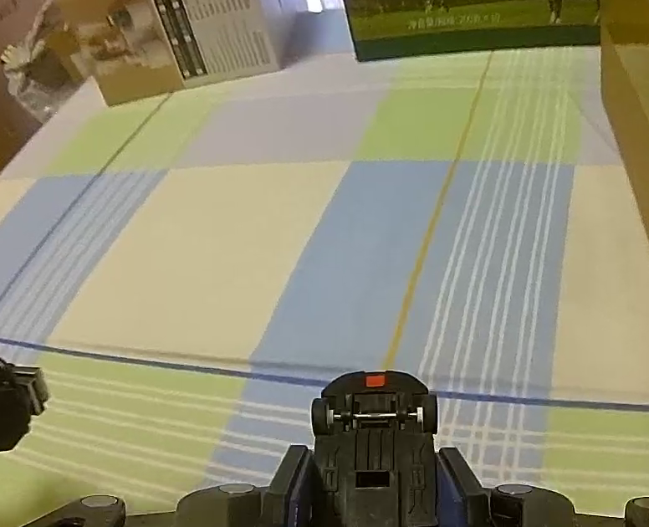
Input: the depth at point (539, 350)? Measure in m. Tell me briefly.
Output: Close to 0.275 m.
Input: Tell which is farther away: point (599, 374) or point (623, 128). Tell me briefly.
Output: Point (623, 128) is deeper.
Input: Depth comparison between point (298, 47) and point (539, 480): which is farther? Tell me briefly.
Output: Point (298, 47) lies farther out.
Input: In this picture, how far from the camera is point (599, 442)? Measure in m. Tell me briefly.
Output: Its depth is about 0.233 m.
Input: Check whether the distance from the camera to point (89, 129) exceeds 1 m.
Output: no
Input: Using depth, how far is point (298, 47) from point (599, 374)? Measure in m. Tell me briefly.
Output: About 0.436 m, straight-line.
